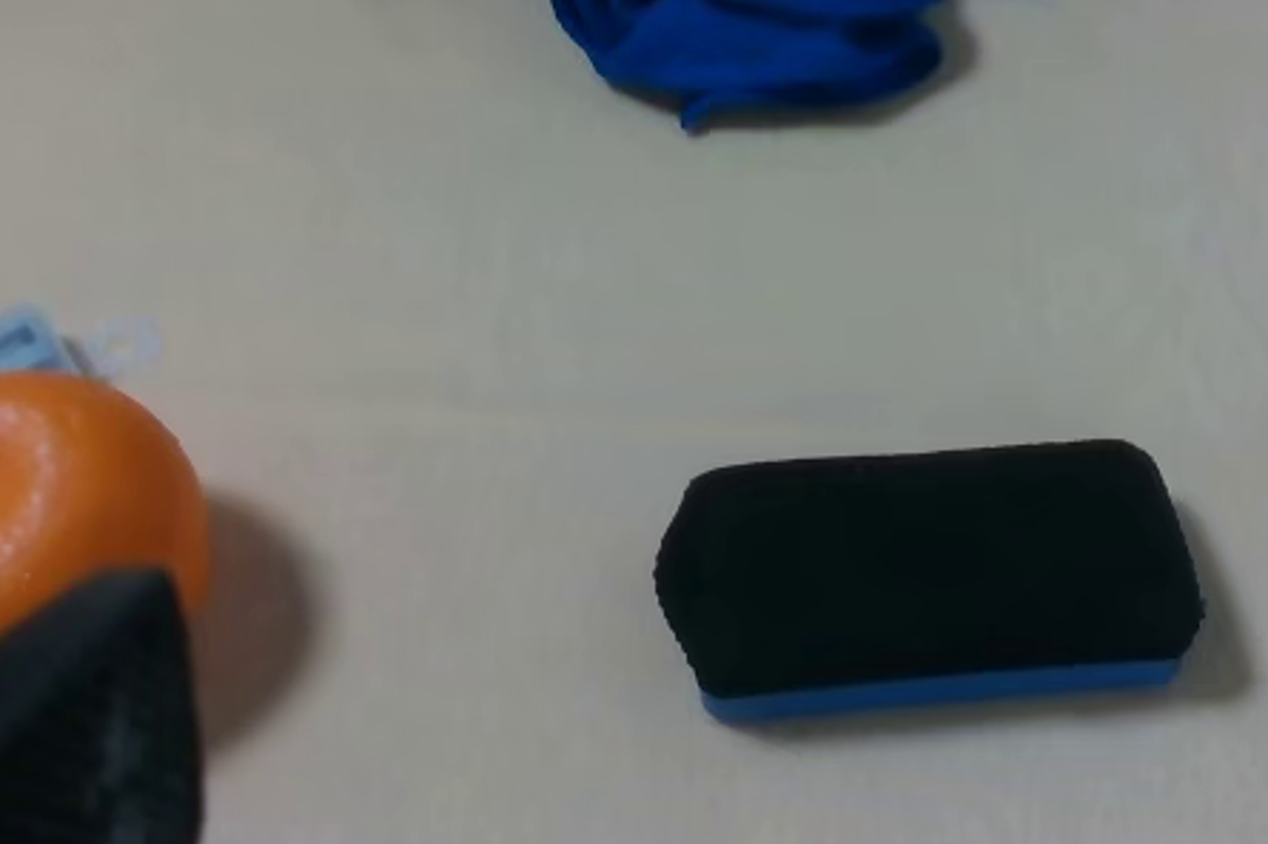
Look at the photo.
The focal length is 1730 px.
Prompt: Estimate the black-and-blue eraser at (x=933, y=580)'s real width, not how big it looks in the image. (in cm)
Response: about 5.8cm

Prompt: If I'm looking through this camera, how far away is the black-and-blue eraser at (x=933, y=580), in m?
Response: about 0.391m

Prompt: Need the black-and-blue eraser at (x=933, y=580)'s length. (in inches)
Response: about 4.8in

